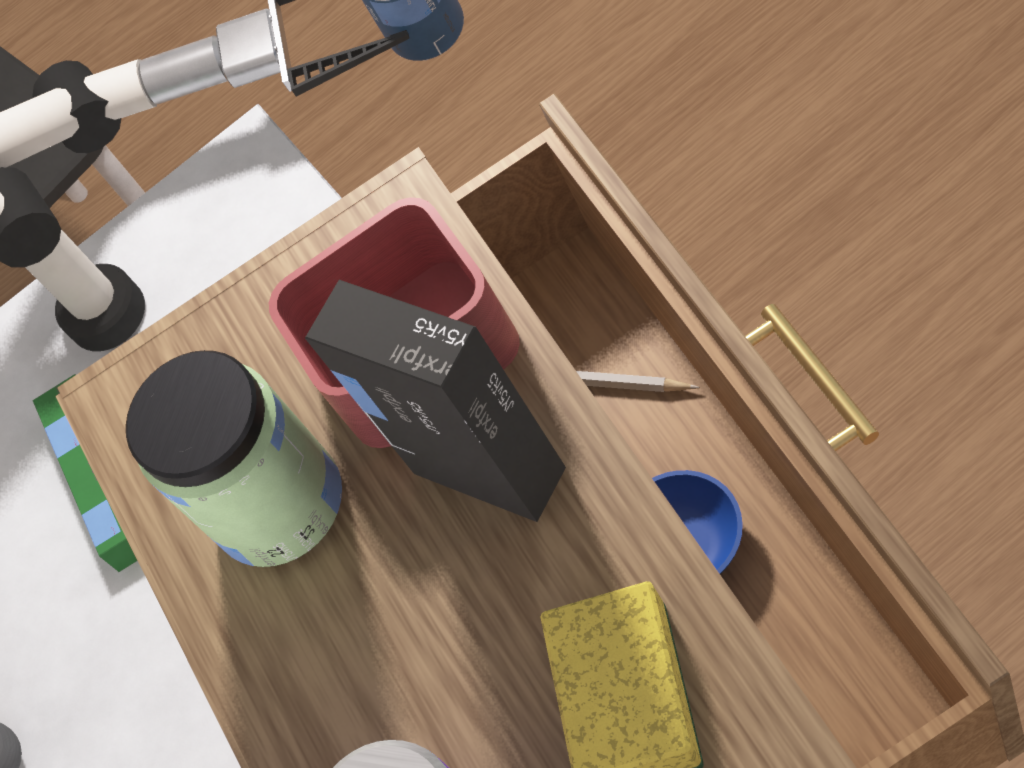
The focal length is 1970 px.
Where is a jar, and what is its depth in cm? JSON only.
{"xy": [233, 458], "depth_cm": 101.9}
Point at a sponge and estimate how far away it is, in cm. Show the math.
Position in the image: (620, 682)
Endpoints: (558, 702), (681, 673)
Size in the image = sqrt((681 - 558)**2 + (702 - 673)**2) = 126 px
Actual size ~ 6.4 cm
Depth = focal length * actual size / size in the image = 1970 * 6.4 / 126 = 100.1 cm
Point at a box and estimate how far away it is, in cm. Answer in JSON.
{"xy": [437, 398], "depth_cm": 96.2}
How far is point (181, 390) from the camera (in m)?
1.041
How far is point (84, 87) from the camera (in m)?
1.769
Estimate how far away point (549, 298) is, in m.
1.317
